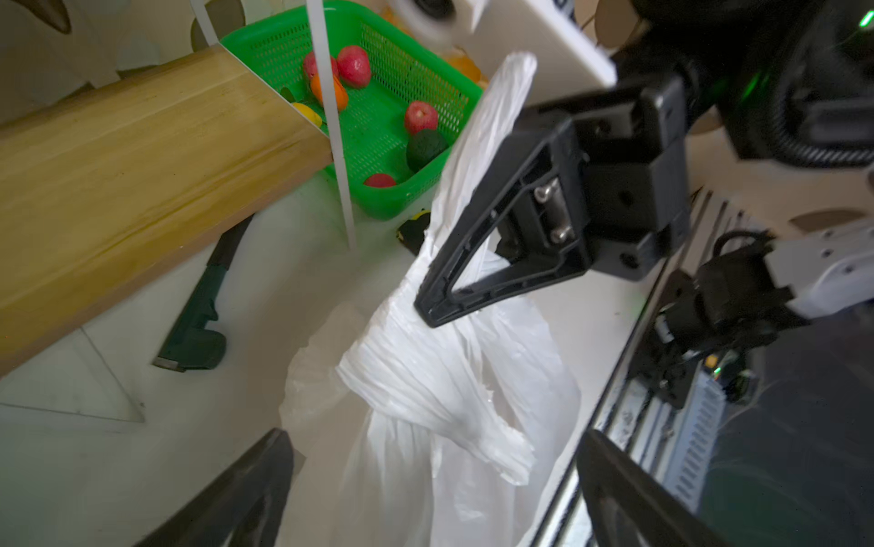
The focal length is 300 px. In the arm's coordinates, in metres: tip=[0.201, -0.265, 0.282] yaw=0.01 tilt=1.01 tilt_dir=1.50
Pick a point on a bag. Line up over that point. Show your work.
Bag: at (429, 428)
Spot straight below the gripper: (420, 456)
Gap right in the image ≈ 0.002 m
Gap up in the image ≈ 0.009 m
Image right, in the arm's axes = (cos(yaw), sin(yaw)) = (cos(0.01), sin(0.01)) = (1.000, 0.010)
Image up, in the arm's axes = (-sin(yaw), cos(yaw)) = (-0.010, 1.000)
Move = gap right · image right + gap up · image up = 0.002 · (1.000, 0.010) + 0.009 · (-0.010, 1.000) = (0.002, 0.009) m
Target = tip + move = (0.201, -0.265) + (0.002, 0.009) = (0.203, -0.256) m
Distance to move = √(0.002² + 0.009²) = 0.009 m
Lined up already (within 0.02 m)? 0.009 < 0.02, so yes
